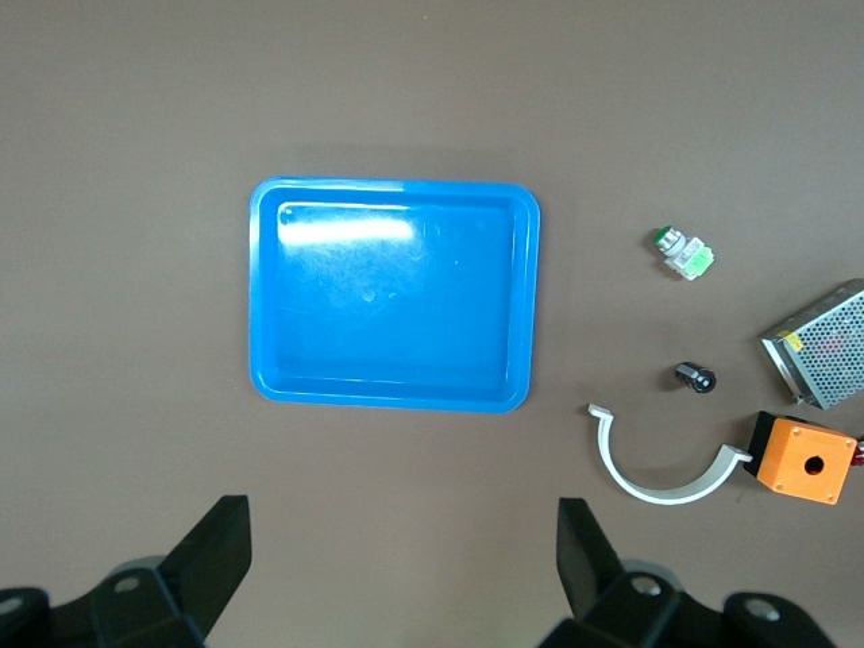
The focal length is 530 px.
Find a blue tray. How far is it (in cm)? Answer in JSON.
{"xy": [394, 400], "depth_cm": 62.2}
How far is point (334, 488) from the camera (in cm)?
66.6
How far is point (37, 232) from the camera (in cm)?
64.1
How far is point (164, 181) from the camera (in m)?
0.626
